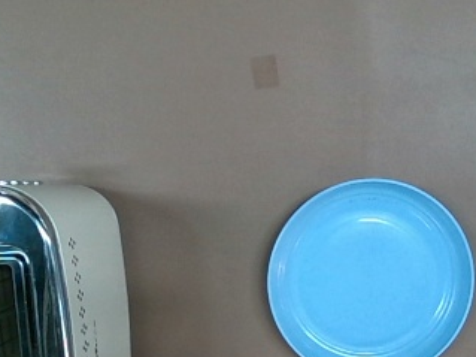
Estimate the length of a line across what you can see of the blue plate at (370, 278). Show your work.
Actual span ~ 20.2 cm
Edge pixels: (266, 280), (475, 280)
Span in pixels = 475 - 266 = 209 px
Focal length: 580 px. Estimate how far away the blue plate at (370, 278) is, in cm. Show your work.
Distance = focal length * actual span / span in pixels = 580 * 20.2 / 209 = 56.1 cm
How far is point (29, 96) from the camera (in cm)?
56.2
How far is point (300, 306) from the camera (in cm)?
57.6
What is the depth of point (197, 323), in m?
0.590
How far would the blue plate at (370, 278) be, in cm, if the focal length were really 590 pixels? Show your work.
Distance = focal length * actual span / span in pixels = 590 * 20.2 / 209 = 57.0 cm
